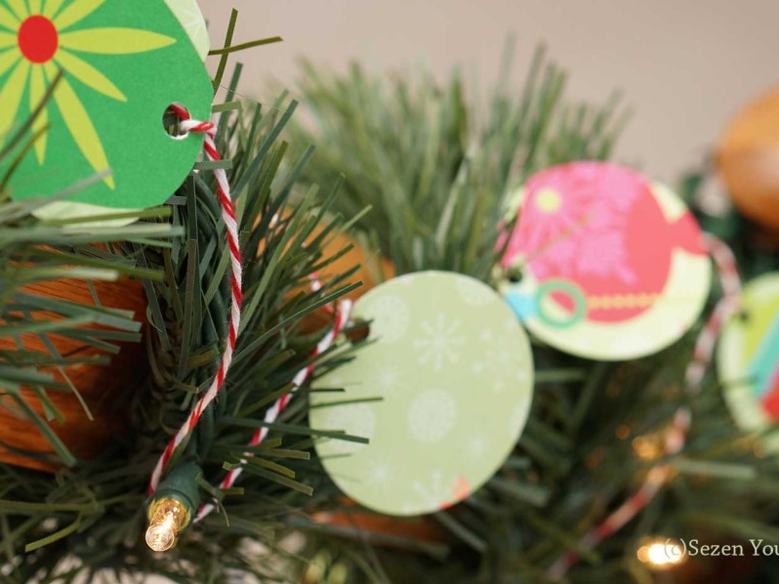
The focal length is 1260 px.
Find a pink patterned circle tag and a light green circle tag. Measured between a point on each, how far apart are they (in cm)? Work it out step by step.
Pink patterned circle tag: pixel (604, 262), depth ≈ 30.3 cm
Light green circle tag: pixel (426, 395), depth ≈ 25.2 cm
Offset in the image plane ≈ 5.3 cm
Depth offset = 30.3 - 25.2 = 5.1 cm
Straight-line distance = sqrt(offset in the image plane^2 + depth offset^2) = sqrt(5.3^2 + 5.1^2) = 7.4 cm
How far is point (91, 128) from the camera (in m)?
0.203
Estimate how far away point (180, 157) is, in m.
0.207
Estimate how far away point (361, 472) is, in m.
0.248
